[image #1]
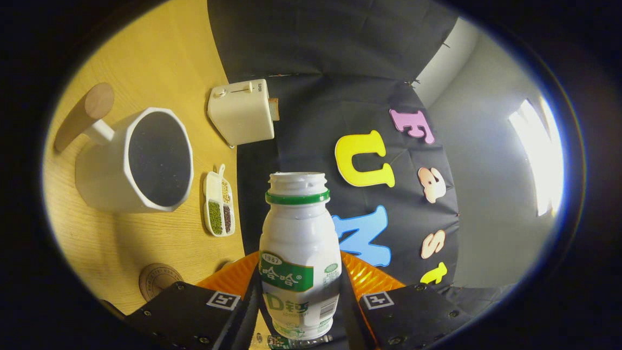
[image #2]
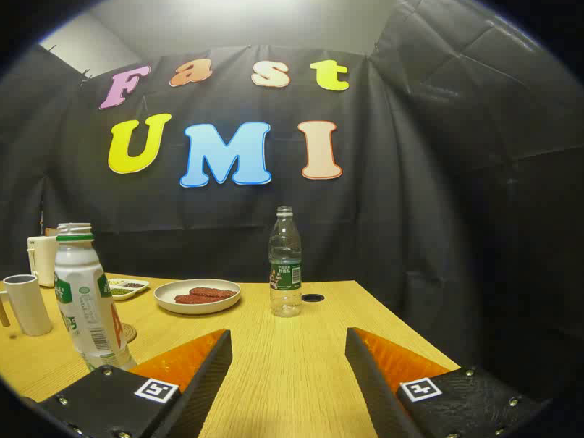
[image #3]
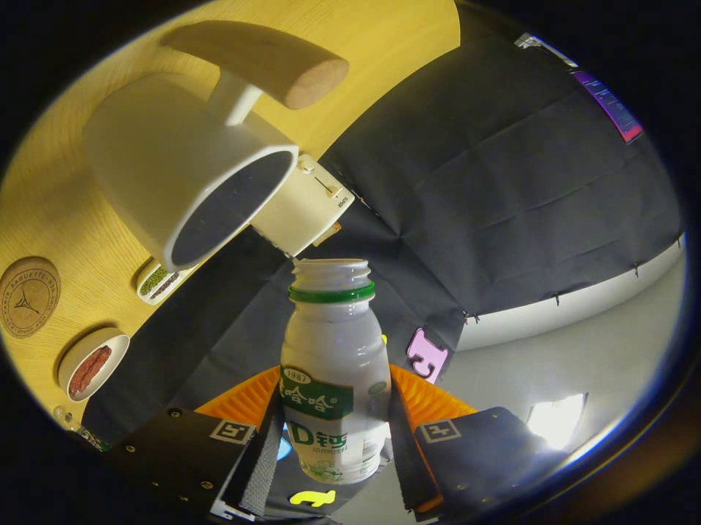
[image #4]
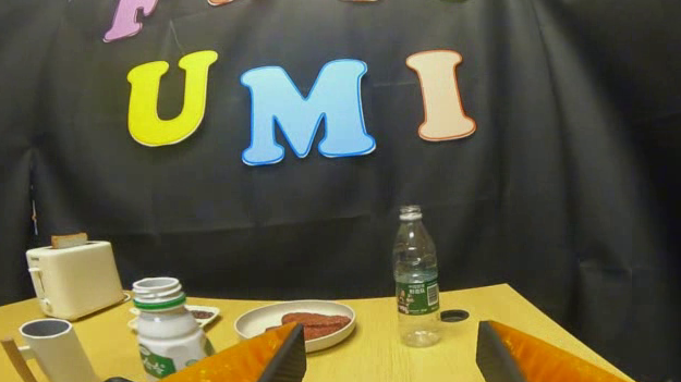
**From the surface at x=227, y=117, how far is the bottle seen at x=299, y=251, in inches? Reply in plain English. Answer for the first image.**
The direct distance between the surface at x=227, y=117 and the bottle seen at x=299, y=251 works out to 22 in.

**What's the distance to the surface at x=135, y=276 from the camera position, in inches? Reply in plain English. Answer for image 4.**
The surface at x=135, y=276 sits 41 in from the camera.

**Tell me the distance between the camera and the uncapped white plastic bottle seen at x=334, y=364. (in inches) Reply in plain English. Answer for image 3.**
By my estimate, the uncapped white plastic bottle seen at x=334, y=364 is 3 in from the camera.

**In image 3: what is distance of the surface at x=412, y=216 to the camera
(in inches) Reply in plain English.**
From the lens, the surface at x=412, y=216 is about 46 in away.

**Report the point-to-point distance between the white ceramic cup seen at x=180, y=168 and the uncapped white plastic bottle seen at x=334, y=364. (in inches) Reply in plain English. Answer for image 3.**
Between the white ceramic cup seen at x=180, y=168 and the uncapped white plastic bottle seen at x=334, y=364, the distance is 4 in.

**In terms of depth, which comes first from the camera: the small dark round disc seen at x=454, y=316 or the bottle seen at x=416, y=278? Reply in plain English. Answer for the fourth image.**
Checking the small dark round disc seen at x=454, y=316 against the bottle seen at x=416, y=278, the one with less depth is the bottle.

